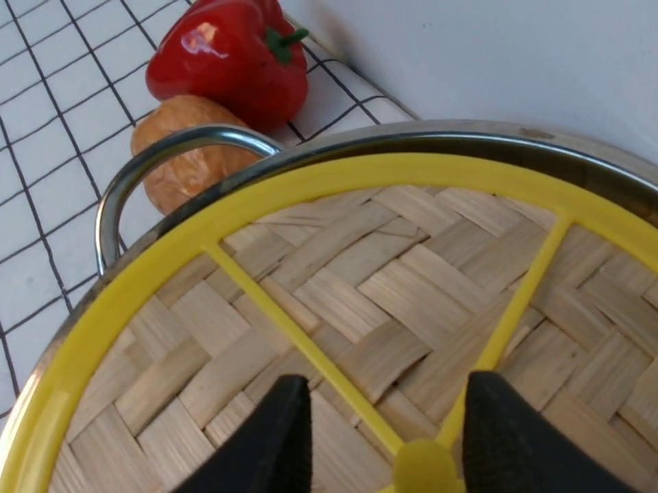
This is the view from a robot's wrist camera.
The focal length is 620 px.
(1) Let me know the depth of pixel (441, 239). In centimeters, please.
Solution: Somewhere near 20.6 cm.
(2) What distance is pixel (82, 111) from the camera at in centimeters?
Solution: Looks like 45.9 cm.
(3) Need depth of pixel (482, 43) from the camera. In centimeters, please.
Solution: Around 26.3 cm.
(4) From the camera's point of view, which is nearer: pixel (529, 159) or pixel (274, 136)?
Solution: Pixel (529, 159) sits closer.
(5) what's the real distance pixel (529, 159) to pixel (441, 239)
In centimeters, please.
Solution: roughly 5.2 cm
